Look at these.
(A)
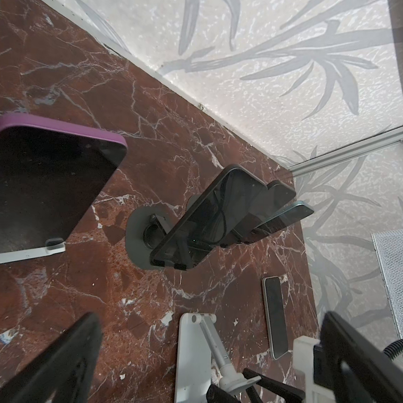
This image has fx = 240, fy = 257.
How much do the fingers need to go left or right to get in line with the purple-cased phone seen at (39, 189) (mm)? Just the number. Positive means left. +112
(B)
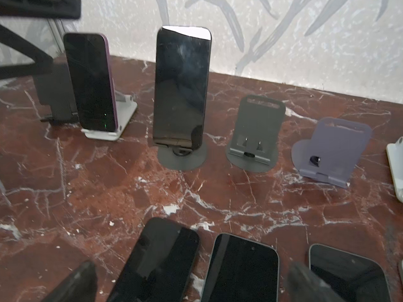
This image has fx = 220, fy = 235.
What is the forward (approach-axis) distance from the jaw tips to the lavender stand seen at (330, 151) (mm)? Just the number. 186
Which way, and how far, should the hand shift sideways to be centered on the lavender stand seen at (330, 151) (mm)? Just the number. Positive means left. -189
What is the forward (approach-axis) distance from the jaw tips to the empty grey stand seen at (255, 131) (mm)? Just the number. 212
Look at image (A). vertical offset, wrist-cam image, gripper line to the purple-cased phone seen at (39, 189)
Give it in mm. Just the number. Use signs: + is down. -18
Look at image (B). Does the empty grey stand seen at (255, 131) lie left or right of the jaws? right
